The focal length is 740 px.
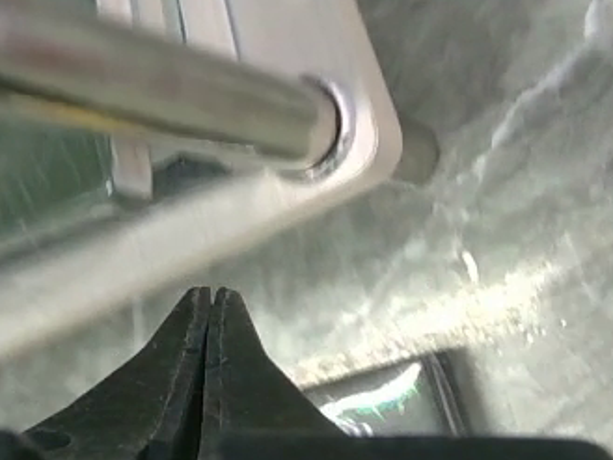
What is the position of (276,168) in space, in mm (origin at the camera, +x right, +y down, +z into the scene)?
(-8, -17, 197)

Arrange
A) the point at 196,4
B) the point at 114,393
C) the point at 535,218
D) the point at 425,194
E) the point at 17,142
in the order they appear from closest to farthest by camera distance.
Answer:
the point at 114,393 < the point at 17,142 < the point at 196,4 < the point at 535,218 < the point at 425,194

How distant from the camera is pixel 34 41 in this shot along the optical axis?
0.383ft

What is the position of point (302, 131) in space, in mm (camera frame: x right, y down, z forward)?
(-1, -25, 185)

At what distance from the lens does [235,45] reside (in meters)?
0.217

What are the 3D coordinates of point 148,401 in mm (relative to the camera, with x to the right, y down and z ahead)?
(-19, 21, 87)

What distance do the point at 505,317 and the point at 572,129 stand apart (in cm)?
6.1

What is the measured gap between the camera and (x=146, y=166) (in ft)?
0.543

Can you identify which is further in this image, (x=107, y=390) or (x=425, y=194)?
(x=425, y=194)

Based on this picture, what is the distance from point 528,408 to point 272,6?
0.144 metres

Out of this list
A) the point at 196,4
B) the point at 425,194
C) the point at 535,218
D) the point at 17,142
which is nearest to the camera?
the point at 17,142

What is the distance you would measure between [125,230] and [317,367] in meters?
0.089

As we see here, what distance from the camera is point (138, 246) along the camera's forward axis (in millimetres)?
237

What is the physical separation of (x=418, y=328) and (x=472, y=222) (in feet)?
0.133

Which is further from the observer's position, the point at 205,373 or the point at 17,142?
the point at 17,142

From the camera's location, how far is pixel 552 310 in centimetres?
23.0

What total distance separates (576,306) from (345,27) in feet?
0.354

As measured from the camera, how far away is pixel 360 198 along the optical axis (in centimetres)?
26.8

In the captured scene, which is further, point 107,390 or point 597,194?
point 597,194

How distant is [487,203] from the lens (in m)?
0.242

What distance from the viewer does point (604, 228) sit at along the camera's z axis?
0.223 meters

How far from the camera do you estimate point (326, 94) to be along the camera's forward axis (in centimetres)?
19.6

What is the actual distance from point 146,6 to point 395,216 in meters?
0.119
